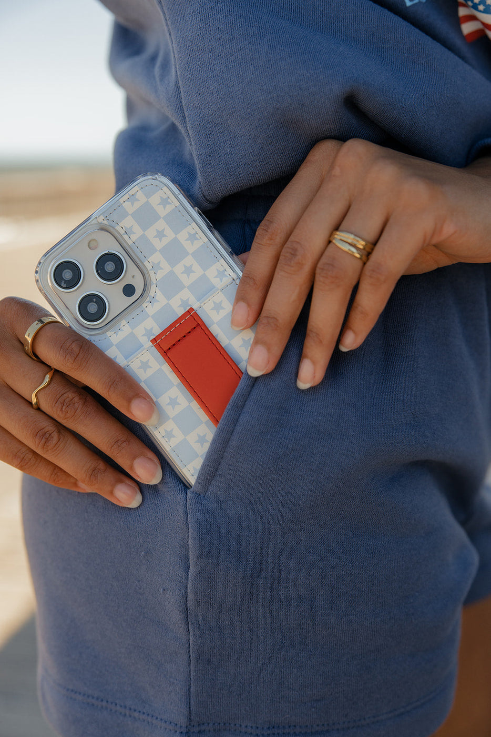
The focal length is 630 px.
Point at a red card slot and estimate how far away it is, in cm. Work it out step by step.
Pixel: (200, 363)
Endpoints: (174, 320), (224, 407)
Span in the image = √((224 − 174)² + (407 − 320)²) = 100 px
Real span ≈ 4.5 cm
Distance from the camera = focal length × real span ÷ span in the image = 630 × 4.5 ÷ 100 = 28.4 cm
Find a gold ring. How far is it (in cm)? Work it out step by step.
Pixel: (353, 240)
Endpoints: (332, 232), (374, 248)
Span in the image = √((374 − 332)² + (248 − 232)²) = 45 px
Real span ≈ 1.8 cm
Distance from the camera = focal length × real span ÷ span in the image = 630 × 1.8 ÷ 45 = 25.2 cm
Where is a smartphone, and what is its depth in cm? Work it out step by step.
Pixel: (156, 307)
Endpoints: (112, 198), (201, 464)
Span in the image = √((201 − 112)² + (464 − 198)²) = 280 px
Real span ≈ 12.8 cm
Distance from the camera = focal length × real span ÷ span in the image = 630 × 12.8 ÷ 280 = 28.8 cm
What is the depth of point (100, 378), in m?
0.28
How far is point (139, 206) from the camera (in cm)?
29.1
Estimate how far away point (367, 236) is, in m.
0.26
